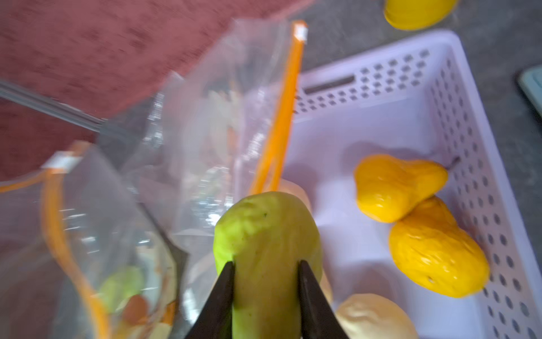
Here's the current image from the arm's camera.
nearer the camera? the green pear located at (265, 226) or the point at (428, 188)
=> green pear located at (265, 226)
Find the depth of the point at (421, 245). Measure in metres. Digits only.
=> 0.176
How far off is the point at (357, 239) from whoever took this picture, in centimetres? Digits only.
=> 25.1
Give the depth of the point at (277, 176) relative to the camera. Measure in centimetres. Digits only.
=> 18.3
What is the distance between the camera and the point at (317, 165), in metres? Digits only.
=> 0.302
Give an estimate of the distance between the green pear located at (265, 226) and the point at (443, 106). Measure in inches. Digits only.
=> 10.2
